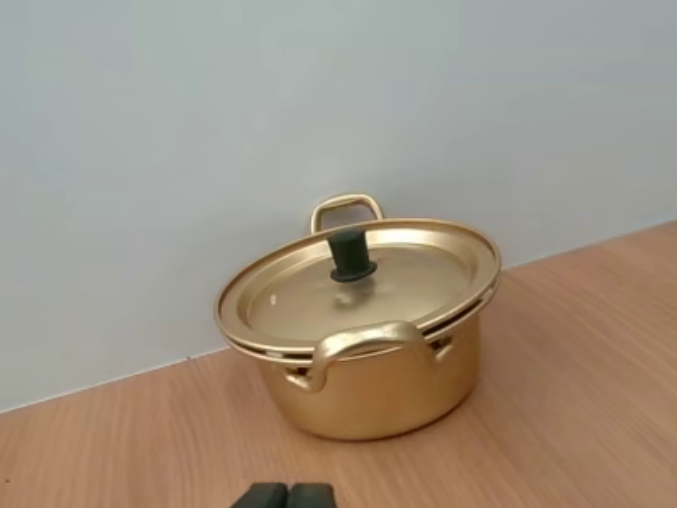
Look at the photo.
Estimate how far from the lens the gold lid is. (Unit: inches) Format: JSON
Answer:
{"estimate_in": 15.2}
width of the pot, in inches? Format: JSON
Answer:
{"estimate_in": 6.4}
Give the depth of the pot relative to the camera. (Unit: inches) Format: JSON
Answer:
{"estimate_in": 14.1}
